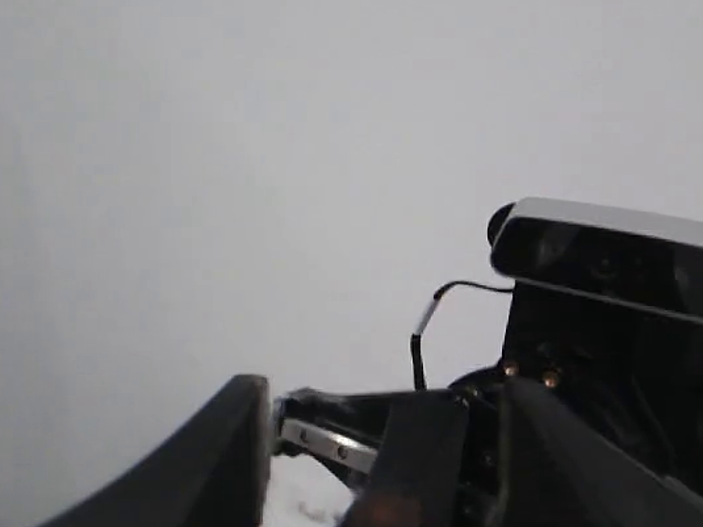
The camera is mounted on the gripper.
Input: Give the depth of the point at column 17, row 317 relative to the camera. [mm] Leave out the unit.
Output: 920
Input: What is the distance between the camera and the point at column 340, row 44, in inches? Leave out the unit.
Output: 27.5
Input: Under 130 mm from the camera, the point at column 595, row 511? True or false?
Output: true
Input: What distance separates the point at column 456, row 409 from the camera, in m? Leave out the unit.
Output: 0.190
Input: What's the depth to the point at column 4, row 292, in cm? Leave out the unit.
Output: 91.6
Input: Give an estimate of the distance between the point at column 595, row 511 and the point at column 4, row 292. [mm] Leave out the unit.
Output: 981
